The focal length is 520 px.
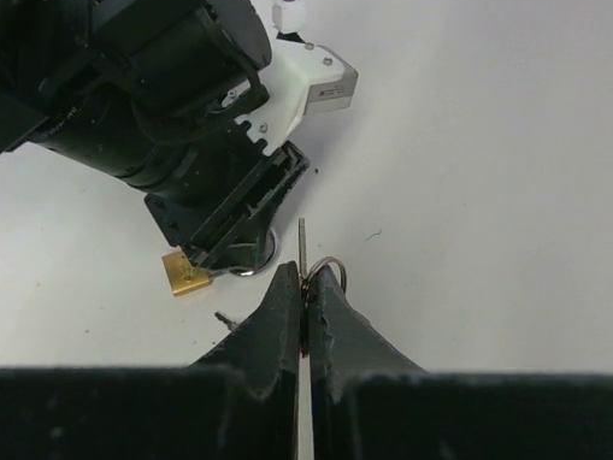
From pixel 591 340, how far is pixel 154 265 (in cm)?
35.5

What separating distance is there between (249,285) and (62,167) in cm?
22.4

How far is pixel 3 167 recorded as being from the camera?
0.501 metres

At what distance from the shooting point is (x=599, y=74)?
0.509 meters

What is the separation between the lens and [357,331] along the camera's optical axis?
0.094m

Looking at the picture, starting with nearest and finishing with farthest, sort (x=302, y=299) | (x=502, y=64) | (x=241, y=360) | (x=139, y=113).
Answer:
(x=241, y=360)
(x=302, y=299)
(x=139, y=113)
(x=502, y=64)

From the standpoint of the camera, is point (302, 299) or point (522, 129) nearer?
point (302, 299)

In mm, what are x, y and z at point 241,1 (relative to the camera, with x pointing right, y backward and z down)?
(-29, -233, -104)

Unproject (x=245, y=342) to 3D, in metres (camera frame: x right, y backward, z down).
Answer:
(-0.010, -0.089, 0.019)

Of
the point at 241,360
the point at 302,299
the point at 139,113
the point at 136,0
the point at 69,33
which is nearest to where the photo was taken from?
the point at 241,360

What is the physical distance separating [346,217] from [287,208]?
0.053 metres

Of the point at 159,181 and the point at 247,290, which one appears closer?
the point at 159,181

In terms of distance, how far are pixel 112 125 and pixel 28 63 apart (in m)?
0.043

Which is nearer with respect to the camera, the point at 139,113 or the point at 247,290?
the point at 139,113

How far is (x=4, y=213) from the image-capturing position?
478 millimetres

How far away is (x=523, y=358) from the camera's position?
0.394 m

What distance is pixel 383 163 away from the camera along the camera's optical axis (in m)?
0.477

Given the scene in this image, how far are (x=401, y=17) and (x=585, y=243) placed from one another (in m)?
0.303

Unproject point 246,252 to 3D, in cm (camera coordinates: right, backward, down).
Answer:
(-4.4, -38.4, 1.6)

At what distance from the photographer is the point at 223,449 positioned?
1.37 inches

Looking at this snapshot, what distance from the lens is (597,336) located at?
0.397 m

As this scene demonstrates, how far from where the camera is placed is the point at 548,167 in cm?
46.4
